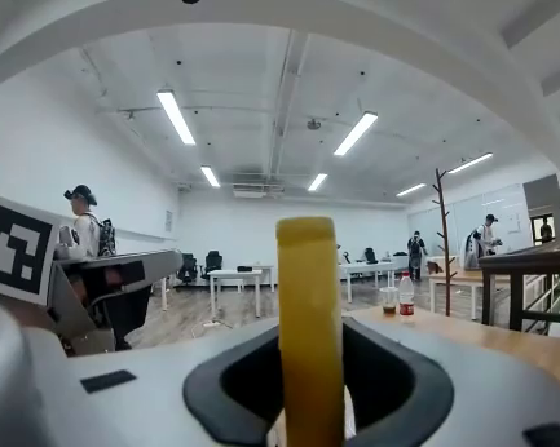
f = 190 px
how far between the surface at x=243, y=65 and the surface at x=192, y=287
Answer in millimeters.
6019 mm

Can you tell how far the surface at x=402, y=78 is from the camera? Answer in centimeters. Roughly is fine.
Maybe 233 cm.

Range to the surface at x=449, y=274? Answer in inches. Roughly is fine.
It's about 46 in away.

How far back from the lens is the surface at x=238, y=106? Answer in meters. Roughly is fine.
It's roughly 3.21 m from the lens.

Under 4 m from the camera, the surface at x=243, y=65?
Yes.

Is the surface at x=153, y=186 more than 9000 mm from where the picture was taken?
No.

